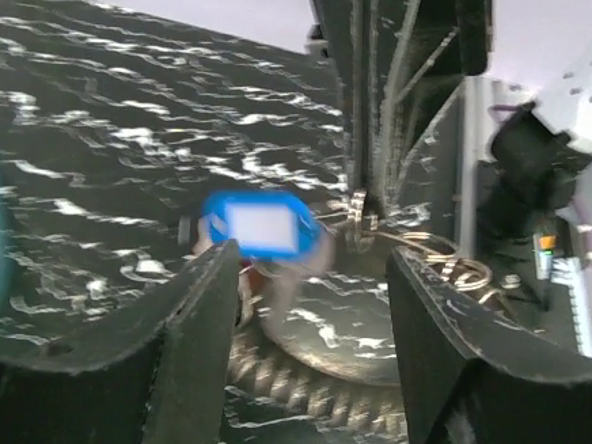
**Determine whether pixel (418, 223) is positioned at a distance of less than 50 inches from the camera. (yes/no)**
yes

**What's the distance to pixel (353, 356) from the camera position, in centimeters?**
46.8 centimeters

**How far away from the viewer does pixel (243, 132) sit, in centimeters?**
64.4 centimeters

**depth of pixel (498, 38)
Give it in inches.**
29.9 inches

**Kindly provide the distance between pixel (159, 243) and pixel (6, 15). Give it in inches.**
18.5 inches

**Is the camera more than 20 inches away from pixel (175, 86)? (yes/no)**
yes

